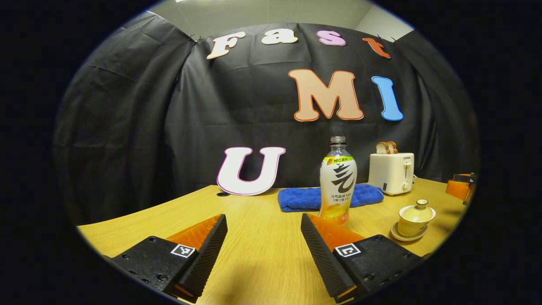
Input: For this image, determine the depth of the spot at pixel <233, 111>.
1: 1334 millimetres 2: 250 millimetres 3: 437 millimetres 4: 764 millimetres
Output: 4
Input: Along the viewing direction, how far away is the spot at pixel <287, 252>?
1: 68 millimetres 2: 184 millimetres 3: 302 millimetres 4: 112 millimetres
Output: 2
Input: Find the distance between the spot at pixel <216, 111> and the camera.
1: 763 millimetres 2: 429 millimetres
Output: 1
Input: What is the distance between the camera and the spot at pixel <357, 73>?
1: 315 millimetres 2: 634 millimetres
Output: 2
